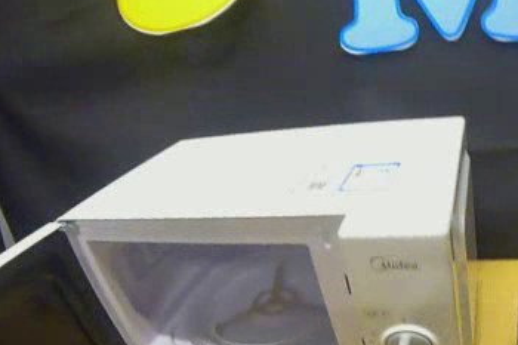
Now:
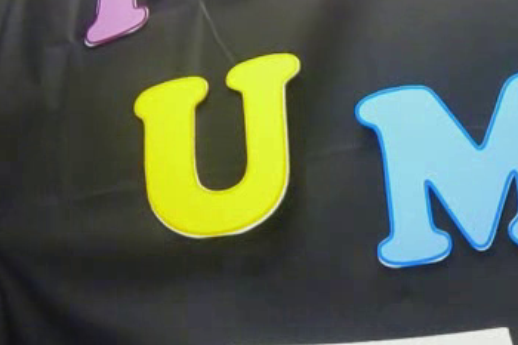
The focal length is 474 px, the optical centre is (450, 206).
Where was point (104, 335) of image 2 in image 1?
[74, 151]
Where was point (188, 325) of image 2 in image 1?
[148, 124]
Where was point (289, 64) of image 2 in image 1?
out of view
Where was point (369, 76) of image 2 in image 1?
out of view
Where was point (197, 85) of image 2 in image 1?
out of view
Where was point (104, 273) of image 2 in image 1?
[76, 88]
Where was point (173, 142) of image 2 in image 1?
out of view
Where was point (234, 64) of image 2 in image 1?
out of view
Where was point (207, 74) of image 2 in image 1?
out of view
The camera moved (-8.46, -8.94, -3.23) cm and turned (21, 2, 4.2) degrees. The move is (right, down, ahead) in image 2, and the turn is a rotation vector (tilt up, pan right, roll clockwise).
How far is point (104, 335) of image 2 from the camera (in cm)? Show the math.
Same point in image 1: (74, 151)
Lens distortion: too large to triangulate
Depth by eye ≈ 66.3 cm
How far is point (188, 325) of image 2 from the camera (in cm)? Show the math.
Same point in image 1: (148, 124)
Lens distortion: too large to triangulate
Depth by eye ≈ 69.7 cm
